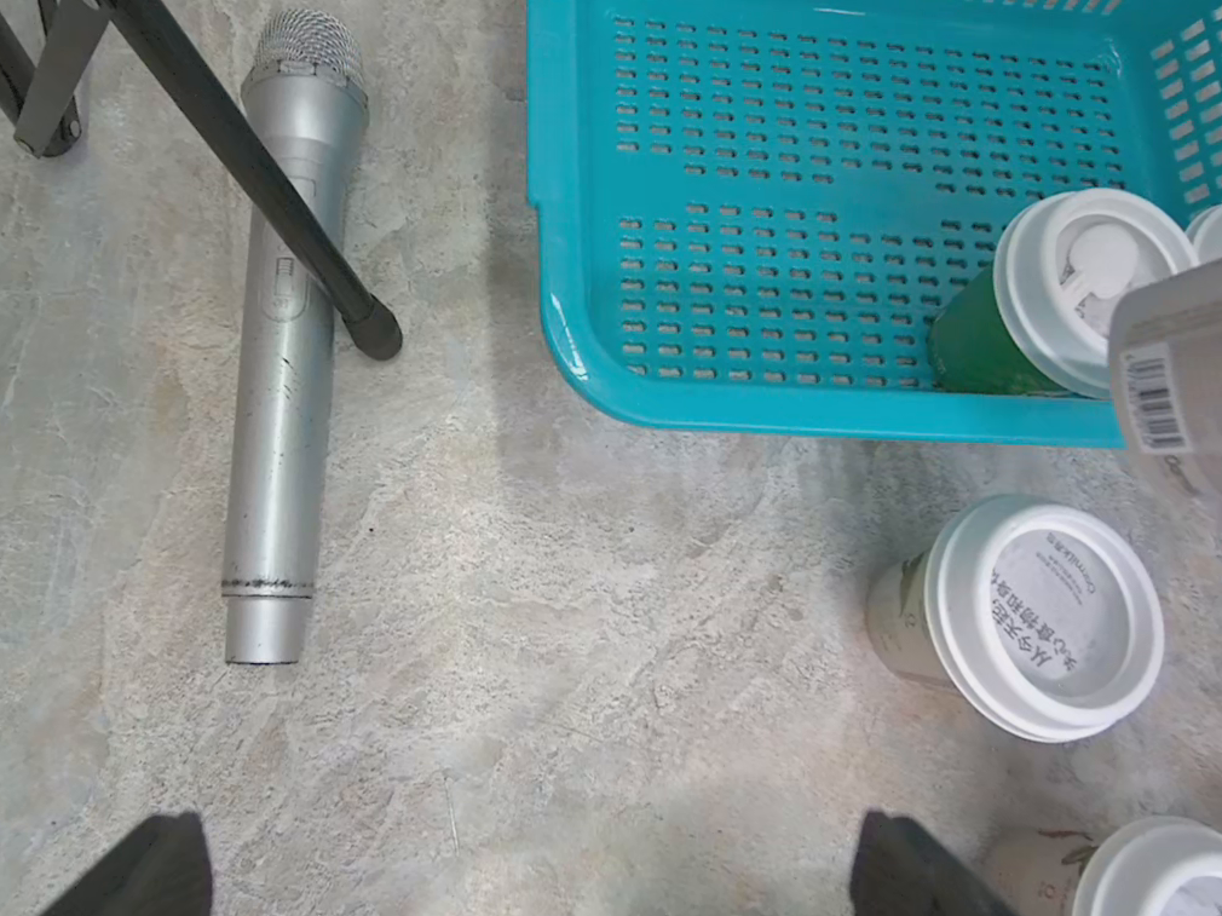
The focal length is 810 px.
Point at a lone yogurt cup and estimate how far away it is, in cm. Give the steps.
Location: (1042, 615)
Endpoints: (971, 711), (1081, 510)
Apparent span = sqrt((1081 - 971)^2 + (711 - 510)^2) = 229 px
Real span ≈ 7.0 cm
Distance = focal length * real span / apparent span = 810 * 7.0 / 229 = 24.8 cm
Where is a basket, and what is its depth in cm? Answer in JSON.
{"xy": [564, 127], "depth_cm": 24.5}
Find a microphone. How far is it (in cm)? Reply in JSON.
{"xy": [284, 324], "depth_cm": 29.1}
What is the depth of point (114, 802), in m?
0.271
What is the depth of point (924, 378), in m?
0.349
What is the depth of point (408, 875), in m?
0.275
